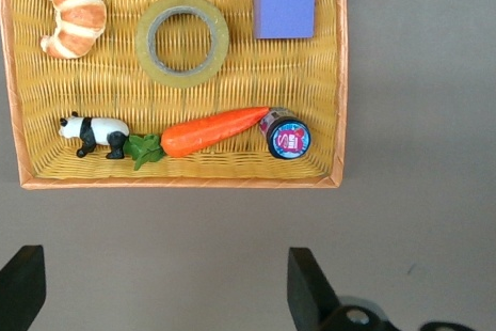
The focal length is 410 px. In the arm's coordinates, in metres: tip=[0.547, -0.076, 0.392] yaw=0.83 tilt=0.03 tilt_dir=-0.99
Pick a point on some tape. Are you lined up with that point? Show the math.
Tape: at (184, 41)
Spot straight below the gripper: (186, 129)
Gap right in the image ≈ -0.002 m
Gap up in the image ≈ 0.112 m
Image right, in the arm's axes = (cos(yaw), sin(yaw)) = (cos(0.83), sin(0.83)) = (0.675, 0.738)
Image up, in the arm's axes = (-sin(yaw), cos(yaw)) = (-0.738, 0.675)
Move = gap right × image right + gap up × image up = -0.002 × (0.675, 0.738) + 0.112 × (-0.738, 0.675) = (-0.084, 0.074) m
Goal = tip + move = (0.547, -0.076) + (-0.084, 0.074) = (0.463, -0.002) m
Distance to move = √((-0.084)² + 0.074²) = 0.112 m
Lined up (within 0.02 m)? 0.112 ≥ 0.02, so no
